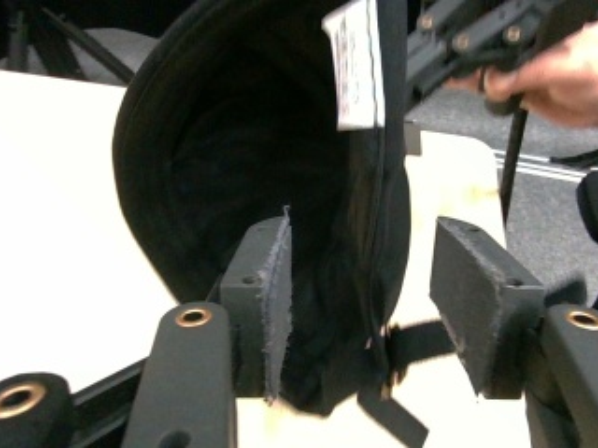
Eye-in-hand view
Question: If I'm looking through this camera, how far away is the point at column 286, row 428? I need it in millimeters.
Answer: 249 millimeters

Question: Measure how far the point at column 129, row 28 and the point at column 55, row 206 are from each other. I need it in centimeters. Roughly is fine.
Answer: 105 centimeters

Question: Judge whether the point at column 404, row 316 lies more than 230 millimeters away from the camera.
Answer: yes

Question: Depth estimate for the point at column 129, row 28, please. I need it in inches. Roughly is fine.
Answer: 47 inches

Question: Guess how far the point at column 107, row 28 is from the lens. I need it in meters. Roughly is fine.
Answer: 1.24 meters

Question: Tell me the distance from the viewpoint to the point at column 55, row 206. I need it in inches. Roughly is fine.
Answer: 14 inches

